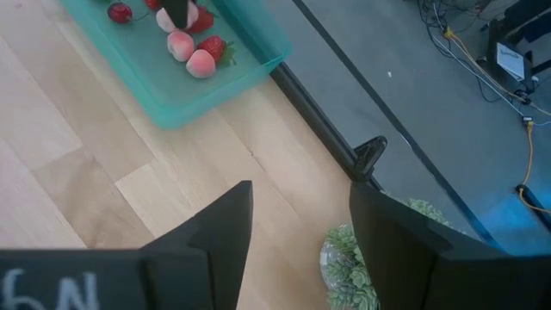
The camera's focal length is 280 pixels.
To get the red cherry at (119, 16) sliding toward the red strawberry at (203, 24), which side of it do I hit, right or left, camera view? left
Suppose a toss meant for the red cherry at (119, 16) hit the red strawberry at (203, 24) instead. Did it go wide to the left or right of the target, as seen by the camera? right
